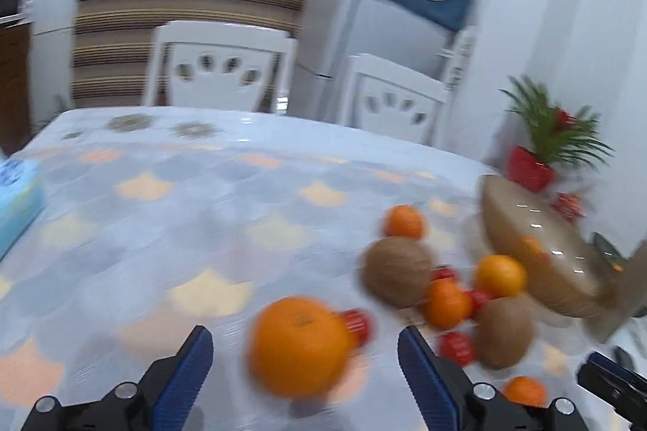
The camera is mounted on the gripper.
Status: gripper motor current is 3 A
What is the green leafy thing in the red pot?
A potted plant
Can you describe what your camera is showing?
A gripper is over a table with a patterned cloth, where oranges, small red fruits and round brown items lie near a tipped bowl, with white chairs and a potted plant behind.
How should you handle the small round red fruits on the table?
Grip them gently so they don't get squashed or roll away.
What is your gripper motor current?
3 A
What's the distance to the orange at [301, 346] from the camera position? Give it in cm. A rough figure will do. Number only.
14
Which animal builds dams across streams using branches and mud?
The beaver
